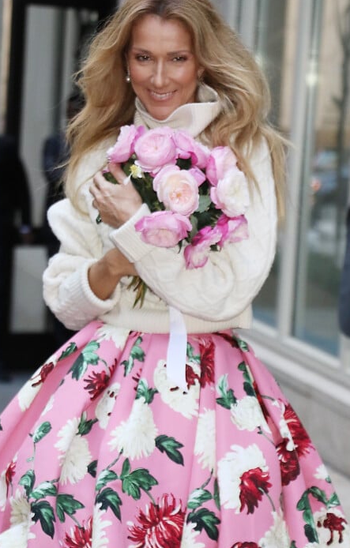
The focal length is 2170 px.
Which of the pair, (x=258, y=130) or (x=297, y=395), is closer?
(x=258, y=130)

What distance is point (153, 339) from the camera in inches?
208

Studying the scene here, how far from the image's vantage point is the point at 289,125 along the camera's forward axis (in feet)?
40.4

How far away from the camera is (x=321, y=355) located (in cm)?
1141

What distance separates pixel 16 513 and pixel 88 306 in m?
0.54

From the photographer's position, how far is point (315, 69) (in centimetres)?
1184

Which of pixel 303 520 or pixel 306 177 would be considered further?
pixel 306 177

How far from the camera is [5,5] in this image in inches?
935

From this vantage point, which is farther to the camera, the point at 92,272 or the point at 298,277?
the point at 298,277

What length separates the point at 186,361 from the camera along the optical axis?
5.17m

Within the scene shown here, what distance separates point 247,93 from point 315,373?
626 cm

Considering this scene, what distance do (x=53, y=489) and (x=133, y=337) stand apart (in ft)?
1.57

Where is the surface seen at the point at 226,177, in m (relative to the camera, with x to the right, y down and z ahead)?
(0.12, -0.22, 4.96)

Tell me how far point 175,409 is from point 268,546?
1.26ft

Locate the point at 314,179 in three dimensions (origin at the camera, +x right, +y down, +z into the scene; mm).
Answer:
(755, -513, 11812)

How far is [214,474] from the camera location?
16.5 feet

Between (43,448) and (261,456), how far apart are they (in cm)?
53

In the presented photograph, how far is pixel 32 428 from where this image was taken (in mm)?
5432

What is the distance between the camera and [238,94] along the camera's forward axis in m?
5.24

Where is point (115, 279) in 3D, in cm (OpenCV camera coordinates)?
(-14, 1, 524)

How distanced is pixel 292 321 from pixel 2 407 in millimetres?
1943
